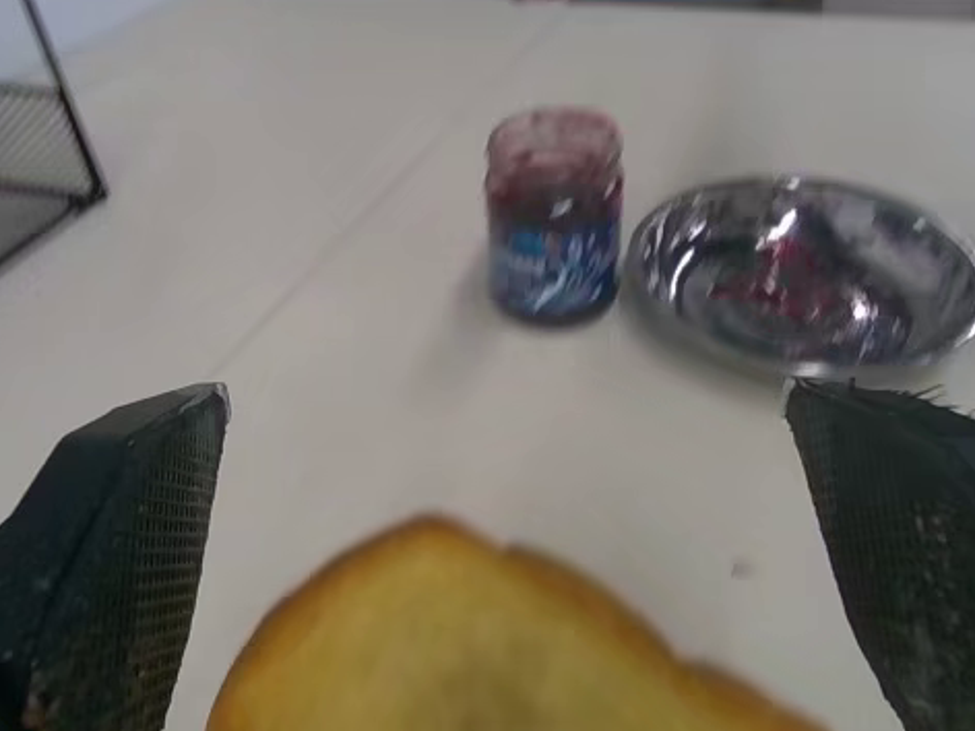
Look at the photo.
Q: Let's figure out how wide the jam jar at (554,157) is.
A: 5.2 cm
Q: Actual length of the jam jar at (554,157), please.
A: 8.7 cm
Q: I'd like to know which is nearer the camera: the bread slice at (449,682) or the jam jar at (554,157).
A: The bread slice
